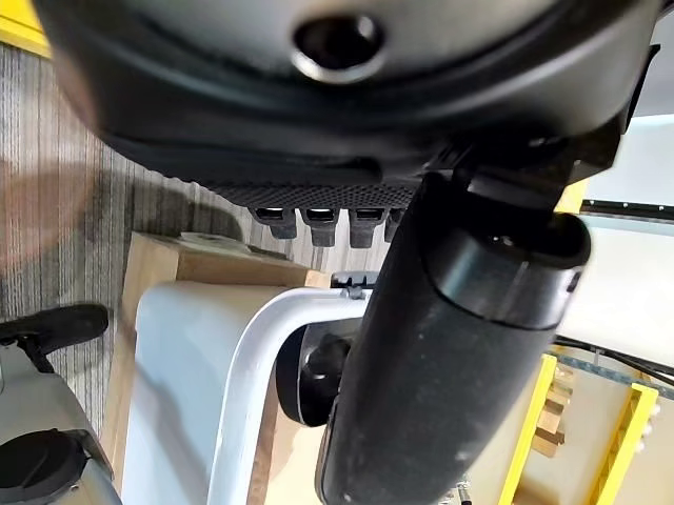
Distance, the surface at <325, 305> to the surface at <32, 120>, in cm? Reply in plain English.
It comes to 53.7 centimetres.
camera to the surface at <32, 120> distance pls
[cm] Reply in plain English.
Depth: 45.3 centimetres.
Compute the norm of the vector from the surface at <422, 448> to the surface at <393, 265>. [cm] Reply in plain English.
Around 4.6 centimetres.
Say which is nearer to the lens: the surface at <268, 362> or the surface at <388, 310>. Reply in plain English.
It's the surface at <388, 310>.
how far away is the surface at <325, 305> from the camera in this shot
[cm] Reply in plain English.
Somewhere near 28.6 centimetres.
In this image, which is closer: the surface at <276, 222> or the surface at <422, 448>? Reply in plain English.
The surface at <422, 448>.
